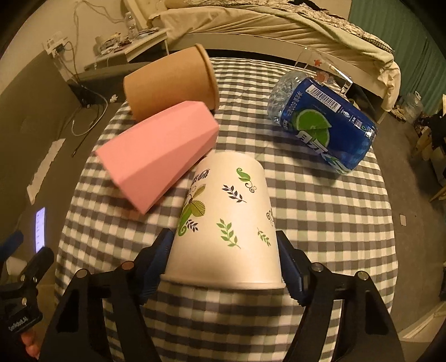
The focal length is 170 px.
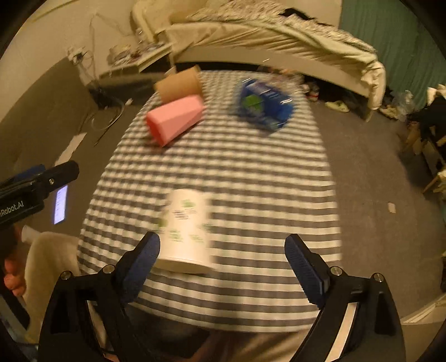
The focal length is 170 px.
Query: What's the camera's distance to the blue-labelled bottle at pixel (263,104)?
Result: Roughly 0.264 meters
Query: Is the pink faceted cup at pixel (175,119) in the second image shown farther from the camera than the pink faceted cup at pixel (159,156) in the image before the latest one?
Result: Yep
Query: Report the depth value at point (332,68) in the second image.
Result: Roughly 0.872 meters
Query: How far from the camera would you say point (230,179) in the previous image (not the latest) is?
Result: Roughly 0.095 meters
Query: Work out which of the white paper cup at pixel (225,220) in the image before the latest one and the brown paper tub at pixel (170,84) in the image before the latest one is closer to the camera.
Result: The white paper cup
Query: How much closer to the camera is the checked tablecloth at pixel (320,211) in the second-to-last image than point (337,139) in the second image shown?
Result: 0.840 meters
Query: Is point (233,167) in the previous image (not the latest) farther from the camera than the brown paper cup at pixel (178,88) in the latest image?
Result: Nope
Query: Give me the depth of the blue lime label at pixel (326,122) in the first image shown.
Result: Roughly 0.126 meters
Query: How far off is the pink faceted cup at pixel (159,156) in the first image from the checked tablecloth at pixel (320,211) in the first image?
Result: Roughly 0.146 meters
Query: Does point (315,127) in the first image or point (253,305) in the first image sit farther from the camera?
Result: Point (315,127) in the first image
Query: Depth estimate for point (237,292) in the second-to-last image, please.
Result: Roughly 0.115 meters
